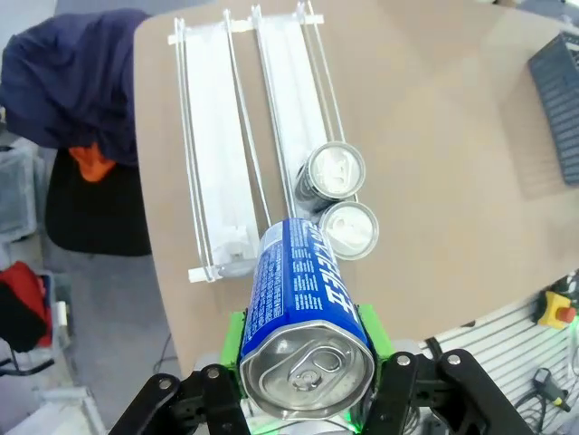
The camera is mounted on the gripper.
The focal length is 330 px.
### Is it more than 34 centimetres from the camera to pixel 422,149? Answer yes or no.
yes

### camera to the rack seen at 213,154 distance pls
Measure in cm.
Its depth is about 42.5 centimetres.

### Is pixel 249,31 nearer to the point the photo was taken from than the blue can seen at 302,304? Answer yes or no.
no

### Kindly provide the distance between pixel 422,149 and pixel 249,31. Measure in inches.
12.8 inches

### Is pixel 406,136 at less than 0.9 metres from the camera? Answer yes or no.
yes

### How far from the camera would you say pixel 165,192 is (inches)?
It's 16.6 inches away.

